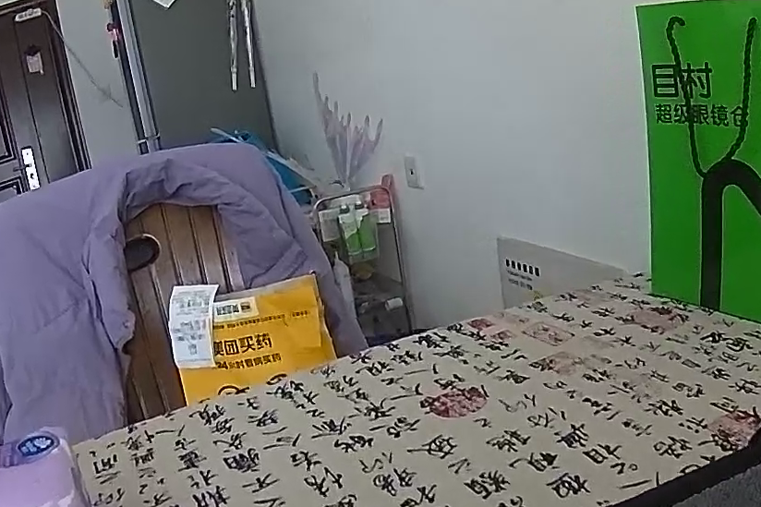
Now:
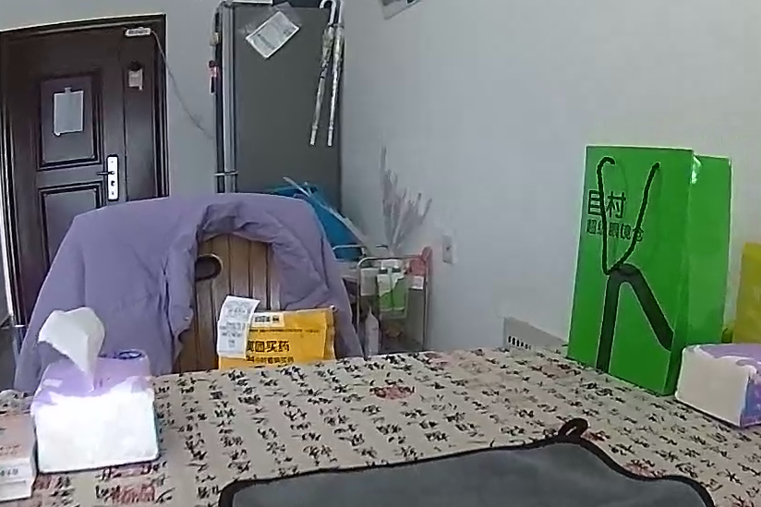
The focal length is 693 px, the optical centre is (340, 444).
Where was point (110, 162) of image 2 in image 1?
[25, 155]
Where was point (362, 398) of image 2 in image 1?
[417, 424]
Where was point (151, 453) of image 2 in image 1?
out of view
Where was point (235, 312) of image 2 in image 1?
[190, 306]
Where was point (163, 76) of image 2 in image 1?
[62, 53]
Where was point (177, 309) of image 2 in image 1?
[114, 315]
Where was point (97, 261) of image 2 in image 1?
[1, 272]
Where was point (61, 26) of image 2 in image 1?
out of view
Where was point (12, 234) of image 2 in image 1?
out of view
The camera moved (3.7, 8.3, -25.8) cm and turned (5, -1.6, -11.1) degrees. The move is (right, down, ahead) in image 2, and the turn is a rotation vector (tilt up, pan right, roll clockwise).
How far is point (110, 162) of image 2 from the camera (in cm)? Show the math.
Match in image 1: (25, 155)
Lens distortion: too large to triangulate
Estimated depth ≈ 439.3 cm
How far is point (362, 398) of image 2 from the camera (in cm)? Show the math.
Match in image 1: (417, 424)
Lens distortion: small
Corrected for the turn = (417, 424) rotated by (-5, 1.6, 11.1) degrees = (433, 501)
Parallax in y = 501 − 398 = 103 px
Pixels from centre = 501 − 444 = 57 px
Depth = (focal length × move down − pixels from centre × move ahead) ÷ parallax = (693 × 8.3 − 57 × (-25.8)) ÷ 103 = (5751.9 − (-1470.6)) ÷ 103 = 7222.5 ÷ 103 = 70.1 cm
